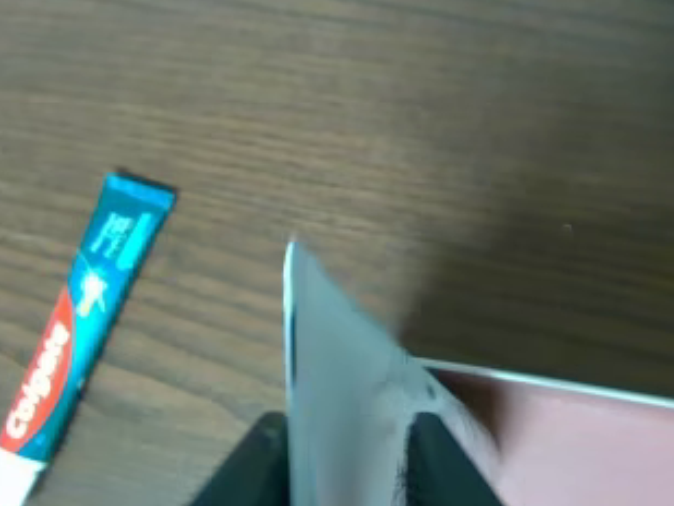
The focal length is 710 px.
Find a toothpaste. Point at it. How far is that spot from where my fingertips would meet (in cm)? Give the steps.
Where the fingertips would meet: pixel (343, 472), depth: about 9.5 cm
Toothpaste: pixel (136, 201), depth: about 31.5 cm
Ahead = object depth - fingertip depth = 31.5 - 9.5 = 22.0 cm
Right of the fingertips: about -9.3 cm
Down from the fingertips: about -4.0 cm
Distance = sqrt(ahead^2 + right^2 + down^2) = sqrt(22.0^2 + (-9.3)^2 + (-4.0)^2) = 24.2 cm
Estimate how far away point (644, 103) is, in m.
0.293
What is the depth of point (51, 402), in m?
0.286
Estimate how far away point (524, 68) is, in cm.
30.6
